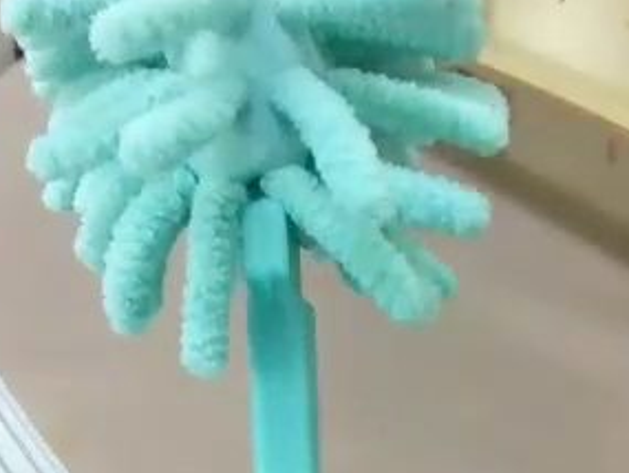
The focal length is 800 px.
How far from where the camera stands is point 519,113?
0.76 m

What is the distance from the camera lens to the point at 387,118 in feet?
0.36

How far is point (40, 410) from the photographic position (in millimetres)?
683

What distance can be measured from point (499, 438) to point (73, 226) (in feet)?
1.64

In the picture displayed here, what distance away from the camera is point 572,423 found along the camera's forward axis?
549 millimetres

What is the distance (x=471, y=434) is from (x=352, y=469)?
3.63 inches

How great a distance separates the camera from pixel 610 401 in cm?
55.1

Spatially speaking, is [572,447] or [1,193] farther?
[1,193]

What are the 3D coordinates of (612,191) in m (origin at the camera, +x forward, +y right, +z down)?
(0.672, 0.262, -0.045)

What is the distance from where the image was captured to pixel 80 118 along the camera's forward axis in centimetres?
11.6

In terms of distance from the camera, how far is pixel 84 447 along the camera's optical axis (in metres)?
0.64

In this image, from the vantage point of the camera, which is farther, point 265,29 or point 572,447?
point 572,447

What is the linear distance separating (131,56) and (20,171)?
0.89 metres

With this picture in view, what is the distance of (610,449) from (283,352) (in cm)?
48.7

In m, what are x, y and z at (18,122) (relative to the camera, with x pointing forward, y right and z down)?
(0.993, -0.383, -0.157)

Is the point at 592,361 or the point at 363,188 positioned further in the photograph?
the point at 592,361

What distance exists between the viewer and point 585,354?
581 mm
